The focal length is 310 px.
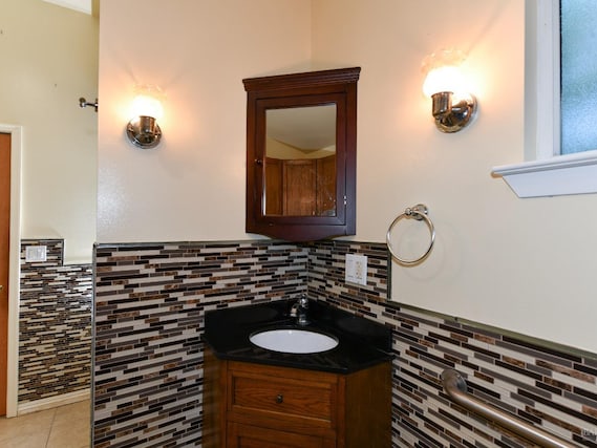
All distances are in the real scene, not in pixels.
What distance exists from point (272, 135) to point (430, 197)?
0.78 m

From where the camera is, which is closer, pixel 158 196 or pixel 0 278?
pixel 158 196

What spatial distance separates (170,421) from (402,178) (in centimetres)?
144

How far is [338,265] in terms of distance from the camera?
151 centimetres

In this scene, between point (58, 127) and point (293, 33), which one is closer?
point (293, 33)

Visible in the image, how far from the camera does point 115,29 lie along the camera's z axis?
1.26 metres

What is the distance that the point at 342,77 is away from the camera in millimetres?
1389

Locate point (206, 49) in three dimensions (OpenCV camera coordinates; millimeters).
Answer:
(-442, -830, 1456)

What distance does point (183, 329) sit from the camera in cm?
139

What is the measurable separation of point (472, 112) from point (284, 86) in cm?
83

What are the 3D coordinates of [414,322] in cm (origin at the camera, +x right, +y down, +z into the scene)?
(42, 36, 115)

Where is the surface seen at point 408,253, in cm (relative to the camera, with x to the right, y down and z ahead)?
(41, 11, 118)

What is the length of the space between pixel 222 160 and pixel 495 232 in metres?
1.15

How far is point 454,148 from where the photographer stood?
1033 millimetres

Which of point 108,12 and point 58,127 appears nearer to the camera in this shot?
point 108,12

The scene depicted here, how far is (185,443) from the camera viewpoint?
1396mm

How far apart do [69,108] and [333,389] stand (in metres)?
2.47

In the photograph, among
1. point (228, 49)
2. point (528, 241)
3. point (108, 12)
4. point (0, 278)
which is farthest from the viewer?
point (0, 278)

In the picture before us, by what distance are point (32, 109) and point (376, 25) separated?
2.23 m

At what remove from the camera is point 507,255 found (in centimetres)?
89

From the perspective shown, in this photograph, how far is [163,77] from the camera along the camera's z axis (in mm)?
1360

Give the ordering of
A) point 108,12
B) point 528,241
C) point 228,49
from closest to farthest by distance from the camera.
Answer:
point 528,241, point 108,12, point 228,49

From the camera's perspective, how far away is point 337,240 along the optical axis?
1.51m
